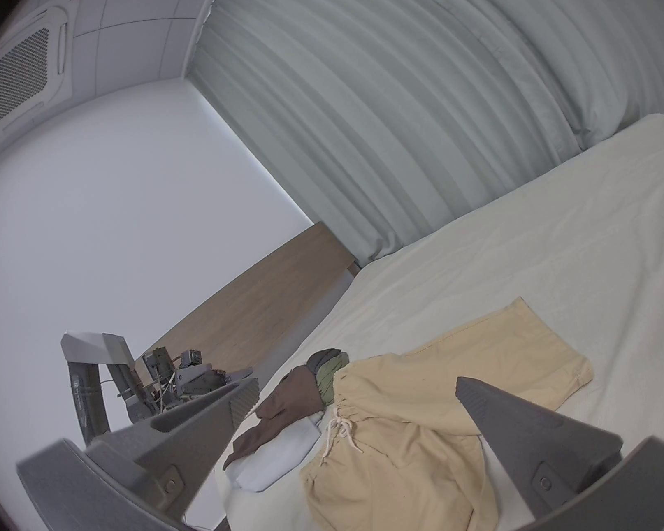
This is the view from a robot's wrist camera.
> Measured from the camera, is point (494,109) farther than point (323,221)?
no
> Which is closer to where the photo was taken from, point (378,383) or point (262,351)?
point (378,383)
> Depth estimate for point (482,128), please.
0.729 meters
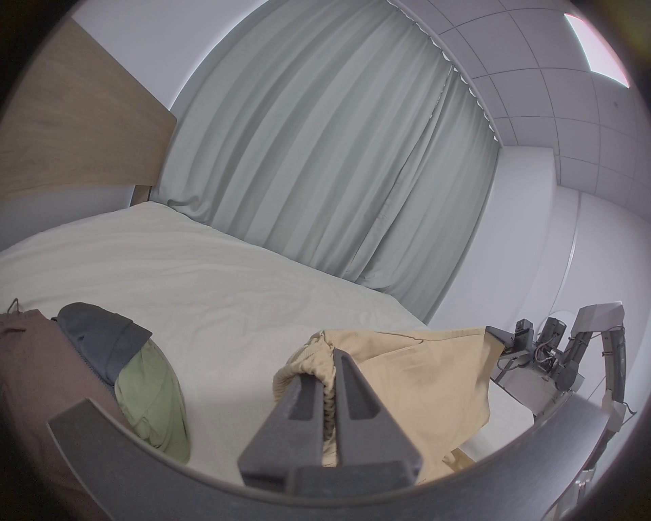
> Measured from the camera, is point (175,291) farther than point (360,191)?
no
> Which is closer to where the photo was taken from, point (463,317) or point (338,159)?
point (338,159)
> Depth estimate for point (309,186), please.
1.030 meters
